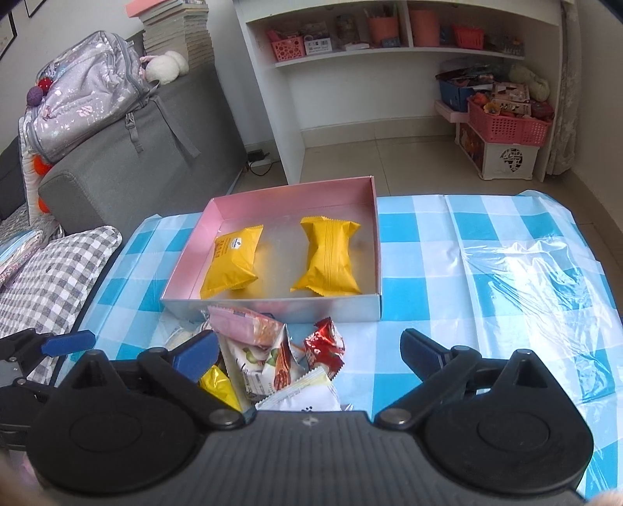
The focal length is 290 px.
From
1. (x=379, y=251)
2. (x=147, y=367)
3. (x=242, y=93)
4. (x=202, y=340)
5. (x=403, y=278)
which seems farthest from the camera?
(x=242, y=93)

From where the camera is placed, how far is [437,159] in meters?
1.02

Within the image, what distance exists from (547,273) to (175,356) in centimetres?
37.7

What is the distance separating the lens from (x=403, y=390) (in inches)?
9.07

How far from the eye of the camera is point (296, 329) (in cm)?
29.8

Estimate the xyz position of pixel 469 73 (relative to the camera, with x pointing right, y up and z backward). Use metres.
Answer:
(0.603, 0.719, -0.786)

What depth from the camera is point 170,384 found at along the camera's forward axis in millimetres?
66

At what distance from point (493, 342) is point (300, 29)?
106.5 cm

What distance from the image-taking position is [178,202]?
2.425 ft

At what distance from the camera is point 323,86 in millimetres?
1047

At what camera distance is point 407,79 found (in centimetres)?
97.9

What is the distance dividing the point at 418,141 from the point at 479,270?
104.9 centimetres

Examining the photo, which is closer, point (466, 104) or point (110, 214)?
point (110, 214)

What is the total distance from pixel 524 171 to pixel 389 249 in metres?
0.92

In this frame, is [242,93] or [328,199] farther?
[242,93]

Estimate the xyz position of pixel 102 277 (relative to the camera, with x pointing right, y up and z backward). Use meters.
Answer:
(-0.383, -0.023, -0.441)

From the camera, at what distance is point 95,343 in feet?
1.11

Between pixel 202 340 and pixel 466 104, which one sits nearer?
pixel 202 340

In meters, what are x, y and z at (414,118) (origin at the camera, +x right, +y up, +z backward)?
(0.470, 0.648, -1.108)

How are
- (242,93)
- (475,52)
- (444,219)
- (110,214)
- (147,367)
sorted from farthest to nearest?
(242,93), (475,52), (110,214), (444,219), (147,367)

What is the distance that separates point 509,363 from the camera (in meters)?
0.07

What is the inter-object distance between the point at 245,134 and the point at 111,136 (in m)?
0.77

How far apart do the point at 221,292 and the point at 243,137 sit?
3.447 ft
